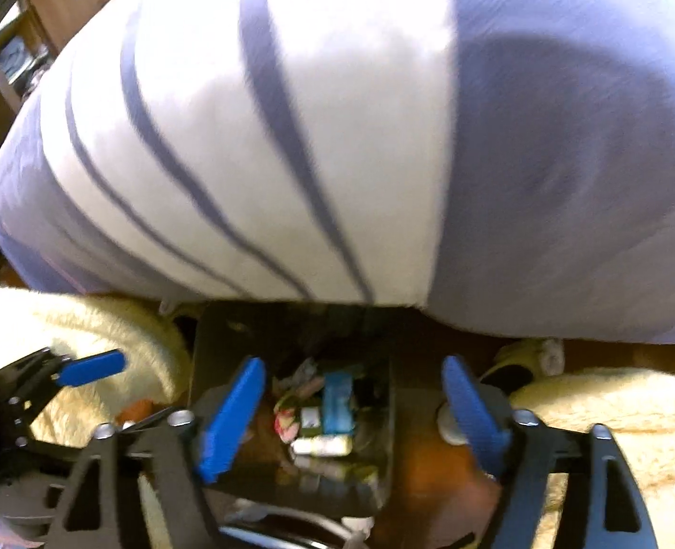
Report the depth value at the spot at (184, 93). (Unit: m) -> It's roughly 0.068 meters from the lens.
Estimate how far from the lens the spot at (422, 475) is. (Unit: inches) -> Somewhere near 13.5 inches.
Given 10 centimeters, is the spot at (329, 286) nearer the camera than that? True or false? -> False
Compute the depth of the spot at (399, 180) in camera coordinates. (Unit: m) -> 0.087 meters from the camera.
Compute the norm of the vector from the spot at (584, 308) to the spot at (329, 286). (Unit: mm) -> About 172 millimeters.
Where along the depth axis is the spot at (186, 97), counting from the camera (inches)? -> Its depth is about 2.7 inches.
